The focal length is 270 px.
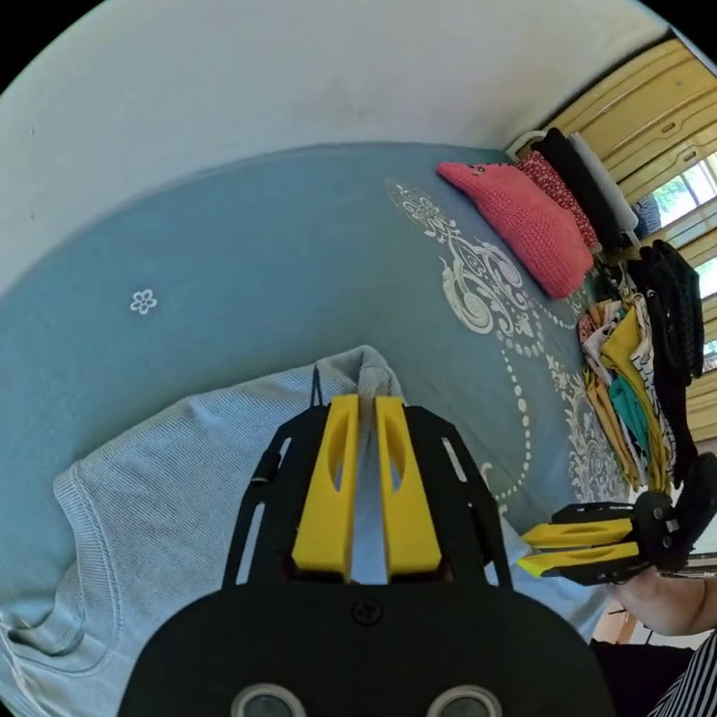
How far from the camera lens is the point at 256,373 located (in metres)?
0.161

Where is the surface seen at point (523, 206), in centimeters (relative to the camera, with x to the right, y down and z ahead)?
(25.8, -25.8, 35.9)

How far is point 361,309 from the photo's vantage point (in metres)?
0.217

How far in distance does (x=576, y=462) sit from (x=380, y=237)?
40.3cm

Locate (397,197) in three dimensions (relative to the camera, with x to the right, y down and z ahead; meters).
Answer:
(0.047, -0.207, 0.317)

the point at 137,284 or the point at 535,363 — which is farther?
the point at 535,363

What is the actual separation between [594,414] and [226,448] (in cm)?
57.6

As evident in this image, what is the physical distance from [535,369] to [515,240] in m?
0.223

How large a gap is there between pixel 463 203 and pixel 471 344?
290 millimetres

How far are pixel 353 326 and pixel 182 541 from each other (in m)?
0.180

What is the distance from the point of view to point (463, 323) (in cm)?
27.5

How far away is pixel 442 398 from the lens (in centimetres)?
22.1

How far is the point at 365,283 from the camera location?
23.0cm

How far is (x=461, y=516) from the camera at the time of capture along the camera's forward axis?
64mm

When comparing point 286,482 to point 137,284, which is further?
point 137,284

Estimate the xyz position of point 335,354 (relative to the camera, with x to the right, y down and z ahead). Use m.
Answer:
(-0.016, -0.003, 0.191)

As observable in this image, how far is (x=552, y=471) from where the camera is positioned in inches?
10.41

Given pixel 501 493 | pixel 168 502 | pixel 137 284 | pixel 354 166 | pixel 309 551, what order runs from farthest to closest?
pixel 354 166, pixel 501 493, pixel 137 284, pixel 168 502, pixel 309 551

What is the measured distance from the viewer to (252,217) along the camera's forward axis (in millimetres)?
207

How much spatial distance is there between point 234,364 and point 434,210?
33.6 centimetres

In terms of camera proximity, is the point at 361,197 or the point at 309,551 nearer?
the point at 309,551

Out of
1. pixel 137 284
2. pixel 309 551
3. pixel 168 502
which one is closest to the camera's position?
pixel 309 551

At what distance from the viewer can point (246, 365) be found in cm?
16.0
